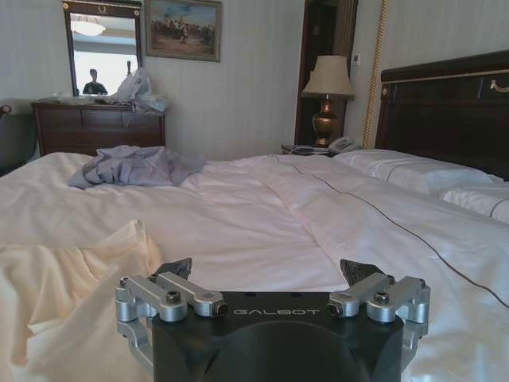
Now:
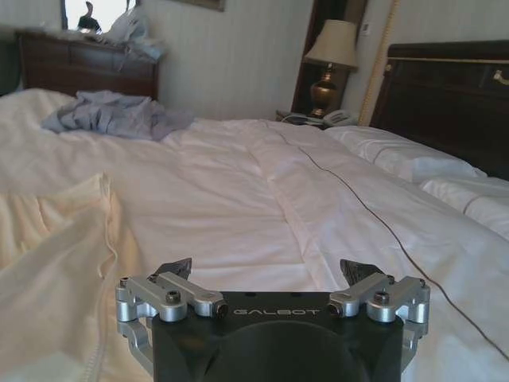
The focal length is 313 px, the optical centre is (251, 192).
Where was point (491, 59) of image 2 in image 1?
[485, 70]
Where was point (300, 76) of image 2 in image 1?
[298, 110]
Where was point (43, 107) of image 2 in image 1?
[66, 168]
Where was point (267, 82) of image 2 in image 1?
[268, 120]
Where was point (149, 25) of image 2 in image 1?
[152, 82]
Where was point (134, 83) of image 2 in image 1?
[142, 136]
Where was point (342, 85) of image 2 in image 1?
[342, 114]
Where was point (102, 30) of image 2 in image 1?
[109, 93]
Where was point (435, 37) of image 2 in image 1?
[424, 58]
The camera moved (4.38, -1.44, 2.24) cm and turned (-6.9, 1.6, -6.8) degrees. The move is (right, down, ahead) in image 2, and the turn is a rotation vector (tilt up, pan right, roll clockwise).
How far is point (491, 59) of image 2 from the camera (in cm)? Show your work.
In image 1: (485, 70)
Lens distortion: small
Corrected for the turn = (485, 70) rotated by (6.9, -1.6, 6.8) degrees = (498, 57)
Parallax in x = 498 − 491 = 7 px, too small to triangulate
Estimated depth ≈ 137.0 cm
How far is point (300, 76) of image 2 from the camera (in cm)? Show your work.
In image 1: (298, 110)
Lens distortion: small
Corrected for the turn = (298, 110) rotated by (6.9, -1.6, 6.8) degrees = (303, 75)
Parallax in x = 303 − 300 = 3 px, too small to triangulate
Estimated depth ≈ 363.2 cm
